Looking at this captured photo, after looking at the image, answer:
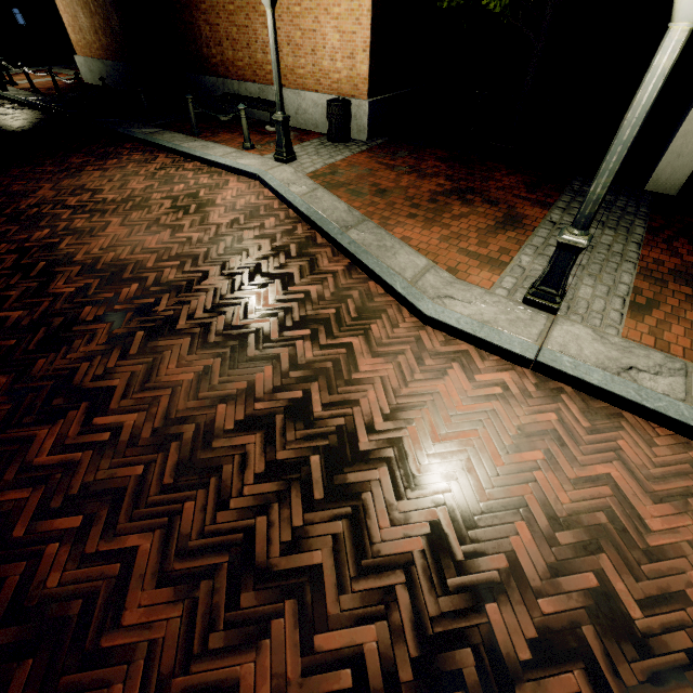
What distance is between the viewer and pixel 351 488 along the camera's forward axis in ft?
8.63

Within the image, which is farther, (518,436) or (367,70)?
(367,70)

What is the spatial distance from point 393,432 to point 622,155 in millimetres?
3056

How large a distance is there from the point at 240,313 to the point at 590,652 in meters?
4.01

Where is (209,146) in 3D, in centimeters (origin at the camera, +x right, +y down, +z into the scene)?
(-329, -480, 833)

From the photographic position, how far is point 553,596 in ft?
7.11

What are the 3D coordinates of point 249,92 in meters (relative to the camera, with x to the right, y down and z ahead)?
(-2.84, -7.44, 10.15)

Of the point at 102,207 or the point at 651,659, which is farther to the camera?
the point at 102,207

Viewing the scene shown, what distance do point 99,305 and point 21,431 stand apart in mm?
1731

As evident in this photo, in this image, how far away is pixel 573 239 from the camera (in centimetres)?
344

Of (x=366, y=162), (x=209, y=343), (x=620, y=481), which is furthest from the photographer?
(x=366, y=162)

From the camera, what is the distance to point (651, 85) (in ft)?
8.60

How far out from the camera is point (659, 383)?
127 inches

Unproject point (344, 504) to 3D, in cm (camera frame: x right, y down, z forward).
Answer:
(-1, 116, 255)

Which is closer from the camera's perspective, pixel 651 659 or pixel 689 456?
pixel 651 659

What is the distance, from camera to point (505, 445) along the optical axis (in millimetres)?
2910

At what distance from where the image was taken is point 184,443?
9.45 feet

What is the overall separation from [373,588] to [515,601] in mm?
884

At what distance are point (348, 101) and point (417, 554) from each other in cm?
934

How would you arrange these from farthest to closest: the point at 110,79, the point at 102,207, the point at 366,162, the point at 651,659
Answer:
1. the point at 110,79
2. the point at 366,162
3. the point at 102,207
4. the point at 651,659

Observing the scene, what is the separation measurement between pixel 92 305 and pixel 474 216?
5.72 metres

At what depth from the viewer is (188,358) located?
11.7 ft

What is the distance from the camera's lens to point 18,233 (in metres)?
5.42
